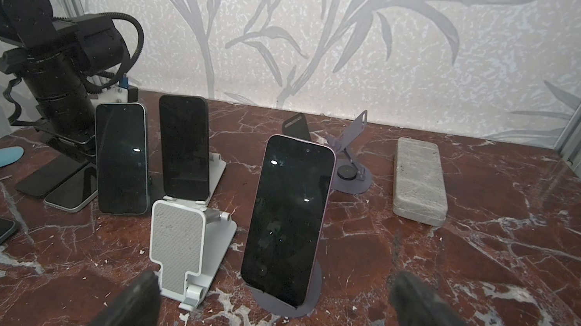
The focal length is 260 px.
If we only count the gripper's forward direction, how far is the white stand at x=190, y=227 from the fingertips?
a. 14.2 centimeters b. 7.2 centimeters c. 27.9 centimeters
a.
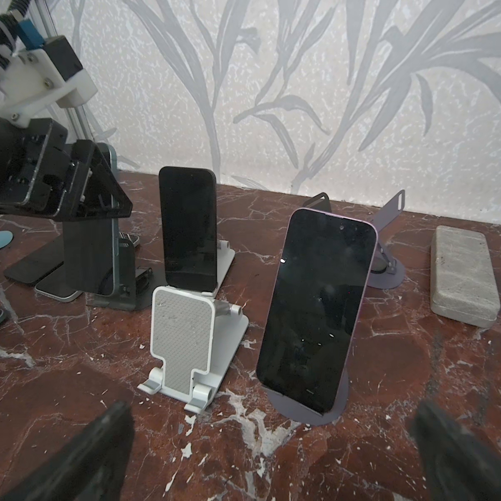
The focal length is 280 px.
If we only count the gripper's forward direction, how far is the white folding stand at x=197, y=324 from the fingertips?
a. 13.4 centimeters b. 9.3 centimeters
a.
